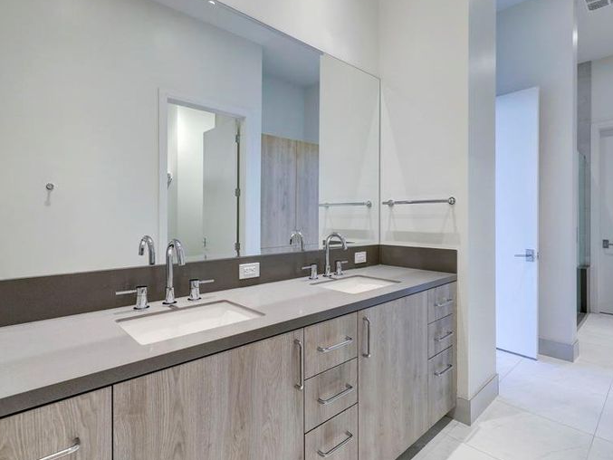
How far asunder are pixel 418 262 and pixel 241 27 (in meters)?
1.66

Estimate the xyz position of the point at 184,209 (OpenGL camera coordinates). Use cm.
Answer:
(-53, 9, -157)

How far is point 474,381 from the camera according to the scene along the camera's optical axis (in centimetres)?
210

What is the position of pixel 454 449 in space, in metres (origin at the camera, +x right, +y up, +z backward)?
(0.78, -1.14, -1.82)

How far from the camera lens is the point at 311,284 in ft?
6.07

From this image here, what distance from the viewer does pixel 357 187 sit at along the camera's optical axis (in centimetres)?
245

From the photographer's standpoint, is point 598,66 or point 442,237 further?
point 598,66

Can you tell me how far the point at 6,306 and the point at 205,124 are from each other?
39.3 inches

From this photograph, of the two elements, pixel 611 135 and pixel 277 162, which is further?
pixel 611 135

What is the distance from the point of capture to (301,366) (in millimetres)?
1178

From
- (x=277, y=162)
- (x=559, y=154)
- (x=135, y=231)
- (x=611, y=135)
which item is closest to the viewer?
(x=135, y=231)

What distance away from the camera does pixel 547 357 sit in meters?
2.94

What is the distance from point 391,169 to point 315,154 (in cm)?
56

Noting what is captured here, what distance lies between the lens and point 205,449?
3.15ft

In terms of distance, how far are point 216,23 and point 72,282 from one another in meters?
1.26

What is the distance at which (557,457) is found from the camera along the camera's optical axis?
171 centimetres

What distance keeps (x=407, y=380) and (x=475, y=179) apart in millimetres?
1216

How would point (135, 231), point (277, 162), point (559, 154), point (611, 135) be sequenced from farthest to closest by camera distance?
point (611, 135), point (559, 154), point (277, 162), point (135, 231)

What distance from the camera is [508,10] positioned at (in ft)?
10.3

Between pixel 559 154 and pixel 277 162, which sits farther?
pixel 559 154

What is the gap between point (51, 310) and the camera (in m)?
1.21

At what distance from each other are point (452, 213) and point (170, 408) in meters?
1.77

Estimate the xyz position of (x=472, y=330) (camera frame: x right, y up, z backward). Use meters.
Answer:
(0.98, -0.59, -2.06)
